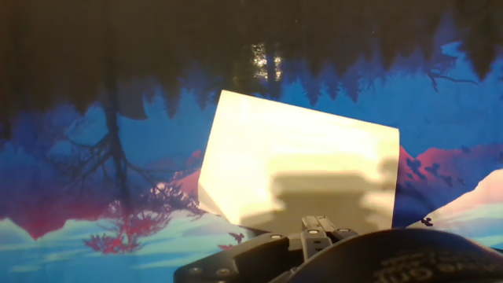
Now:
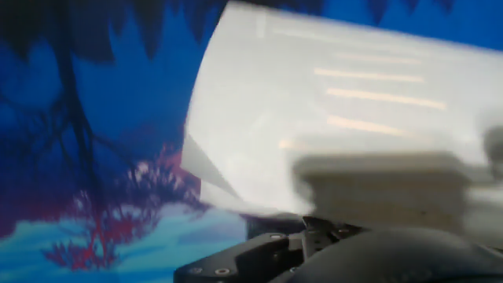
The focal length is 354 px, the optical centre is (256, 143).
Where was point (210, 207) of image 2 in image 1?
[205, 212]
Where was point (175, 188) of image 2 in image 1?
[182, 199]
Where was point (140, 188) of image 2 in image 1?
[157, 198]
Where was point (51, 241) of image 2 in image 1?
[90, 233]
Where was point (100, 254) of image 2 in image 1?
[126, 243]
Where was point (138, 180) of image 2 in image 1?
[157, 193]
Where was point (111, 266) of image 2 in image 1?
[133, 251]
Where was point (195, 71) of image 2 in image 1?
[199, 126]
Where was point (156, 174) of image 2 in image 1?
[169, 190]
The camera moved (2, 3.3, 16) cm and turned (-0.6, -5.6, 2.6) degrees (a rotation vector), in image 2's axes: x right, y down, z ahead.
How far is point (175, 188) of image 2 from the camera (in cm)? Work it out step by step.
Same point in image 1: (182, 199)
Lens distortion: small
Corrected for the turn = (182, 199) rotated by (0.6, 5.6, -2.6) degrees = (220, 197)
Parallax in x = 220 - 175 = 45 px
Pixels from centre = 220 - 256 = -36 px
Depth = (focal length · move right - pixels from centre · move ahead) / parallax = (354 · 2 - (-36) · 16) / 45 = (708 - (-576)) / 45 = 1284 / 45 = 28.5 cm
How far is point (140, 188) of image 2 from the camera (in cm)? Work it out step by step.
Same point in image 1: (157, 198)
Lens distortion: small
Corrected for the turn = (157, 198) rotated by (0.6, 5.6, -2.6) degrees = (196, 197)
Parallax in x = 196 - 140 = 56 px
Pixels from centre = 196 - 256 = -60 px
Depth = (focal length · move right - pixels from centre · move ahead) / parallax = (354 · 2 - (-60) · 16) / 56 = (708 - (-960)) / 56 = 1668 / 56 = 29.8 cm
